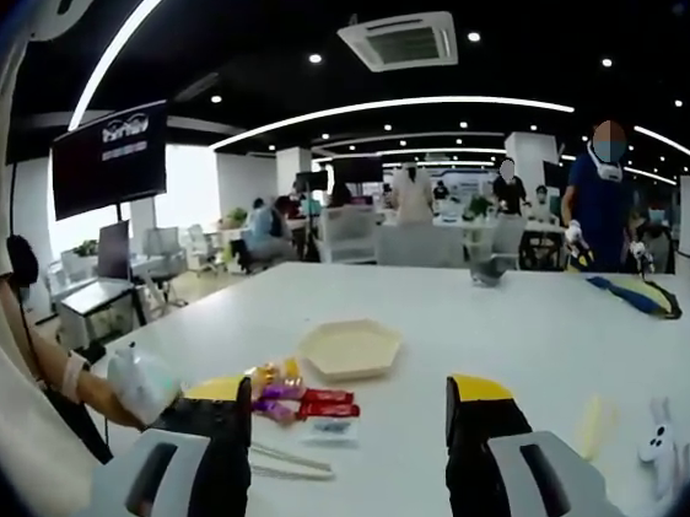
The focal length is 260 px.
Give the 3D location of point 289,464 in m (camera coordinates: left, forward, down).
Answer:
(0.075, 0.255, 0.272)

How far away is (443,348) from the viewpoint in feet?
1.68

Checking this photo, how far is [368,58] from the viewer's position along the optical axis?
1.99m

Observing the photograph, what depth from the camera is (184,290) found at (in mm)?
3239

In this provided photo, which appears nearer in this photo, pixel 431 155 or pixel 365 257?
pixel 365 257

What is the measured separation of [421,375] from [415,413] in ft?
0.33

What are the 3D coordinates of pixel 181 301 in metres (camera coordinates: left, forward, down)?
(2.014, 2.691, 0.531)

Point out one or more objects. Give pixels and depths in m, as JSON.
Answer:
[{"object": "table", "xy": [528, 323], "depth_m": 0.537}]

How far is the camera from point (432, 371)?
0.44 metres

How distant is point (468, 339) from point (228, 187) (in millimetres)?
5748

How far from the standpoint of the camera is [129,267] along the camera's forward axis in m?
0.73

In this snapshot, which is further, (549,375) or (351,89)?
(351,89)

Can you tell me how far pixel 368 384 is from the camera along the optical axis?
0.42 m

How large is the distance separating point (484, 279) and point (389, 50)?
226.9 centimetres

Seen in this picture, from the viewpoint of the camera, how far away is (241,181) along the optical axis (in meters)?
5.48

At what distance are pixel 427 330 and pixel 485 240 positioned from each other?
90.95 inches

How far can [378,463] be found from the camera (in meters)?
0.26

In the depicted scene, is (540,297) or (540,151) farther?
(540,151)
